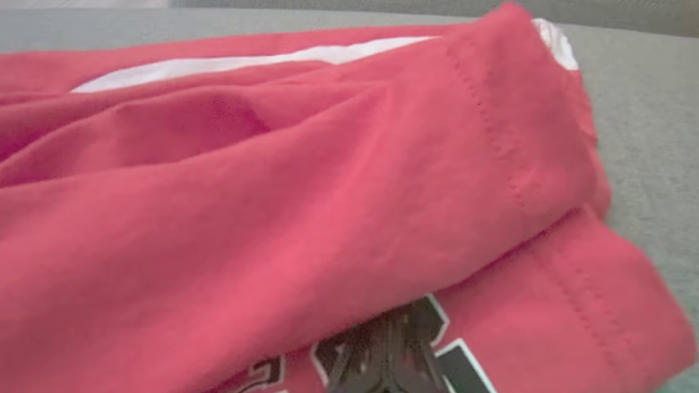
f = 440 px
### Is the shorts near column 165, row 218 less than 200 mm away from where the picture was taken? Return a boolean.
True

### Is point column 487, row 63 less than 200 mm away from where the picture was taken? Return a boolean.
True

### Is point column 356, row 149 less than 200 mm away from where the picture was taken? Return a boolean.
True

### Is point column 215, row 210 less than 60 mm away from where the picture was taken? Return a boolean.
False

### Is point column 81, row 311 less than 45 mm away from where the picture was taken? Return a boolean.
False

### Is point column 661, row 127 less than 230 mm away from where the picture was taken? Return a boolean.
True

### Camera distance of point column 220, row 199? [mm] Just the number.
96

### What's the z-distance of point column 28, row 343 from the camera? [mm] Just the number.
83

